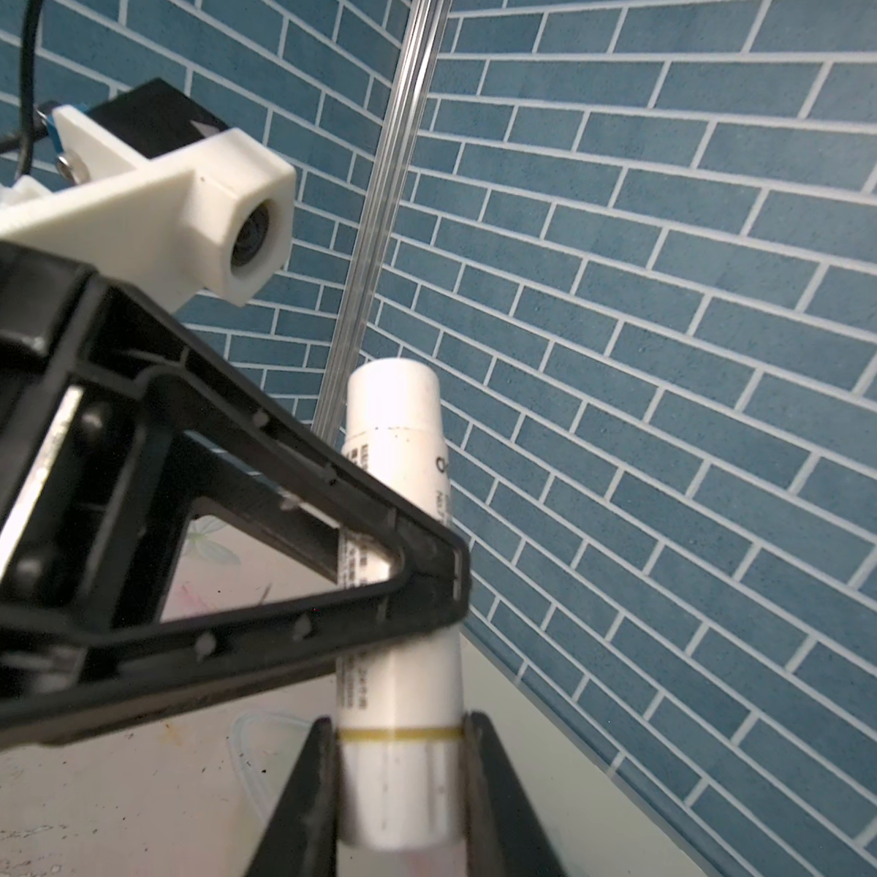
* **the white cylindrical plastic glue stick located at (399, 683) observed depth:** 8.7 cm.
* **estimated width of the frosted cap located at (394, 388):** 2.2 cm.
